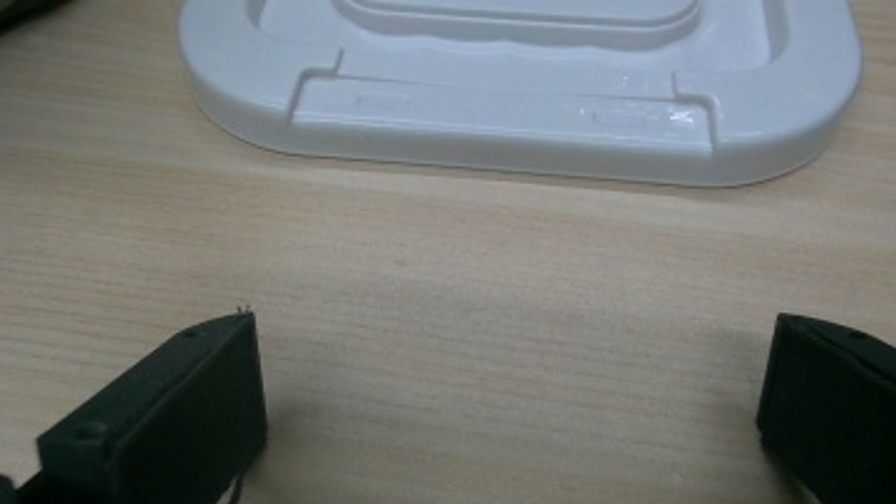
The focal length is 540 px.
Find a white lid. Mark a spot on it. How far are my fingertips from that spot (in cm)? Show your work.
Where the fingertips would meet: pixel (503, 329), depth ~ 11.2 cm
White lid: pixel (683, 93), depth ~ 12.2 cm
Forward = object depth - fingertip depth = 12.2 - 11.2 = 1.0 cm
Right of the fingertips ~ 4.2 cm
Down from the fingertips ~ -5.3 cm
Straight-line distance = sqrt(forward**2 + right**2 + down**2) = sqrt(1.0**2 + 4.2**2 + (-5.3)**2) = 6.8 cm
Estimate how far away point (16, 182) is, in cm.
12.7
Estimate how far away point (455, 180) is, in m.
0.126
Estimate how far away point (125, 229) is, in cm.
12.1
